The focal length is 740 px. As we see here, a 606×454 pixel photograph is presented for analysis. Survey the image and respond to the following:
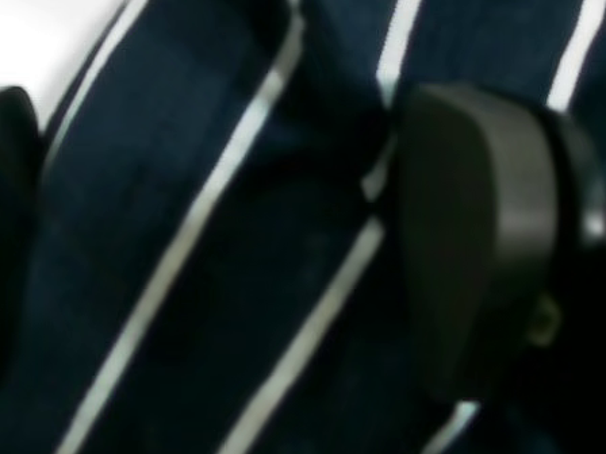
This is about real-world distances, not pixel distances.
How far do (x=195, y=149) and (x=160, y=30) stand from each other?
0.020 m

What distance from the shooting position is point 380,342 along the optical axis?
4.70 inches

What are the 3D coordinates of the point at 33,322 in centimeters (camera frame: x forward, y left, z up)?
(11.2, 4.2, -1.5)

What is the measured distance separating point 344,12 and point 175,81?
0.028 m

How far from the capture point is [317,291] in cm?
11.8

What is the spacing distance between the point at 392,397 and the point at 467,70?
5.2 centimetres

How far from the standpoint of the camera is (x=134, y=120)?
0.368ft

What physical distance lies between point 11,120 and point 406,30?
0.190 feet

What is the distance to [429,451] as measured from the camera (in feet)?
0.389

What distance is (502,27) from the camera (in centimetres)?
11.2

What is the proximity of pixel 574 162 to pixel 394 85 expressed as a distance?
3.2 centimetres

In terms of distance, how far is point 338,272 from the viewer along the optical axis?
11.7cm

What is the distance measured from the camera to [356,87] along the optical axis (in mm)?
105

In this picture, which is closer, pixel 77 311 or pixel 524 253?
pixel 524 253

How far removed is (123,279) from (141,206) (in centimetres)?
1.2

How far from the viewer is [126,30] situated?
0.112 m

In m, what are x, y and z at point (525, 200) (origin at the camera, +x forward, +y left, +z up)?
(0.079, -0.023, 0.003)

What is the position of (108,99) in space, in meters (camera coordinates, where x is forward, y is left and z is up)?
(0.112, 0.030, 0.020)

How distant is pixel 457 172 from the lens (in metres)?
0.088
